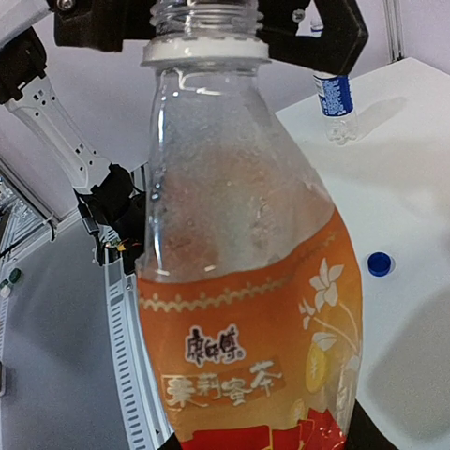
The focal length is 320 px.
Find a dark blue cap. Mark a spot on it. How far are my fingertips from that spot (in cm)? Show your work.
Where the fingertips would meet: pixel (274, 388), depth ≈ 9.3 cm
Dark blue cap: pixel (378, 262), depth ≈ 39.4 cm
Ahead = object depth - fingertip depth = 39.4 - 9.3 = 30.1 cm
Right of the fingertips ≈ 13.7 cm
Down from the fingertips ≈ -0.2 cm
Distance = √(ahead² + right² + down²) = √(30.1² + 13.7² + (-0.2)²) = 33.1 cm
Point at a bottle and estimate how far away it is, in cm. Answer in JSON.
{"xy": [251, 295], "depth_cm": 5.4}
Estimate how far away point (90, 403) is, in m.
0.38
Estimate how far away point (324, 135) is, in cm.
59.8
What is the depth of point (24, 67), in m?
0.29
